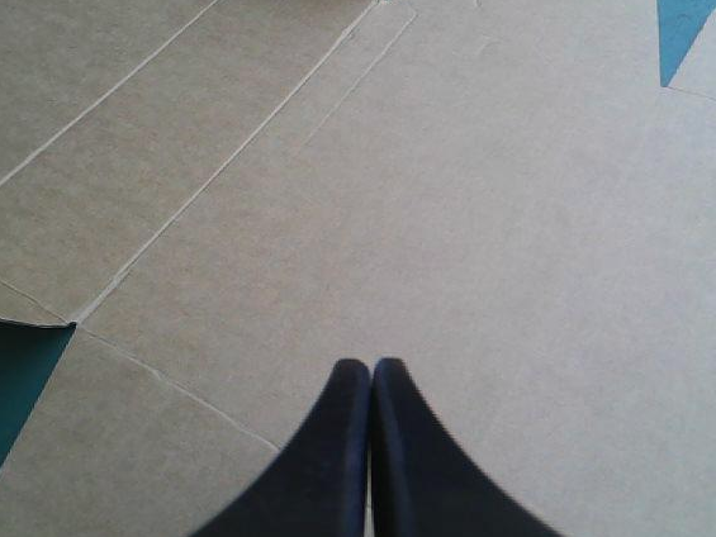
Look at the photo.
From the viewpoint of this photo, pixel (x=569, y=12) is 396 mm away.
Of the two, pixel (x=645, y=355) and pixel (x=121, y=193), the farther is pixel (x=121, y=193).
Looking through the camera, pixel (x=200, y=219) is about 324 mm away.
